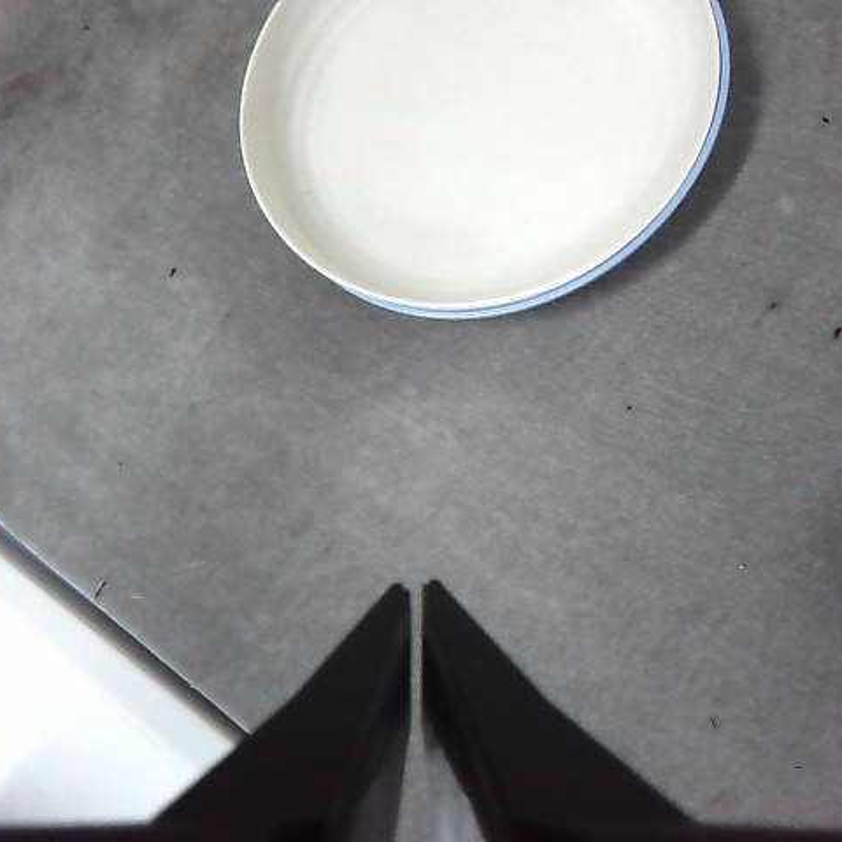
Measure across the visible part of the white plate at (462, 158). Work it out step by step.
Real size ≈ 19.4 cm
Edges: (244, 158), (704, 158)
Apparent size = 704 - 244 = 460 px
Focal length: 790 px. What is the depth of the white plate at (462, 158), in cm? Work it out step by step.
Depth = focal length * real size / apparent size = 790 * 19.4 / 460 = 33.3 cm
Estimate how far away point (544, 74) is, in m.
0.352
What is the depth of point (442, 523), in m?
0.323
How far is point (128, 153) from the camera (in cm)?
42.7
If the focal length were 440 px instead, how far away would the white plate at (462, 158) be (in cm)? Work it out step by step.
Depth = focal length * real size / apparent size = 440 * 19.4 / 460 = 18.6 cm
